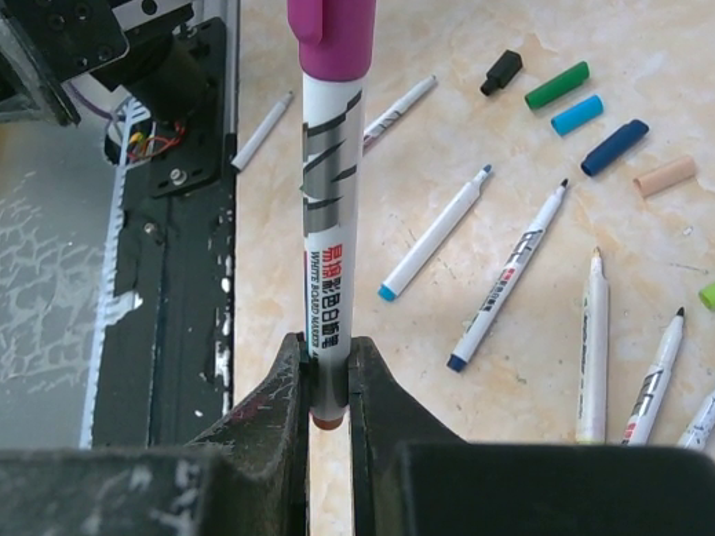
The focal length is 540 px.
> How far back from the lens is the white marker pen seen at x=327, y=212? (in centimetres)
About 9.8 cm
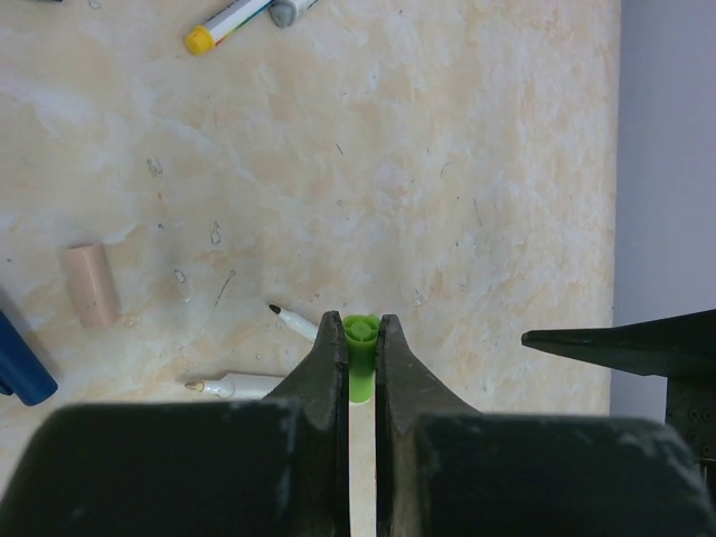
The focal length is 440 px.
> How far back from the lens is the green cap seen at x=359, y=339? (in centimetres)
About 11.9 cm
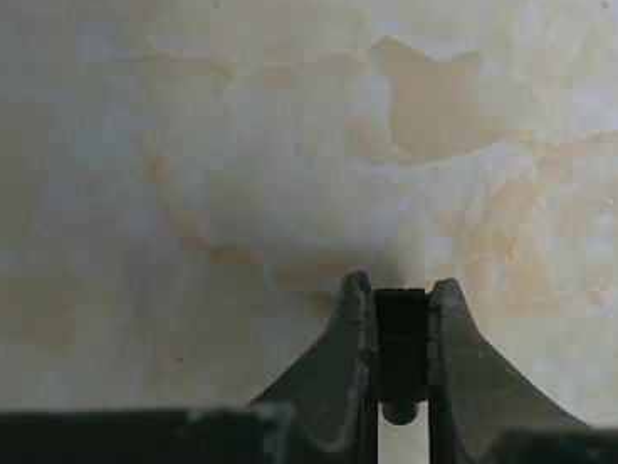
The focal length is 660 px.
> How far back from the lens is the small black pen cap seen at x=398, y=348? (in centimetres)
About 12.5 cm
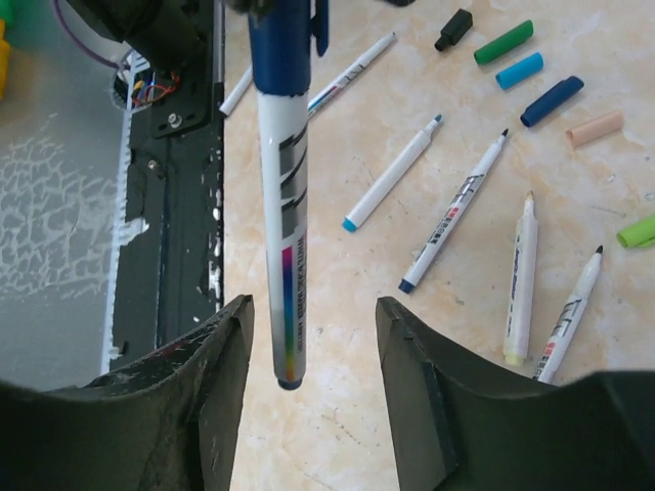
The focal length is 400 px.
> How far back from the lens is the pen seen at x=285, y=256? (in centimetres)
About 9.7 cm
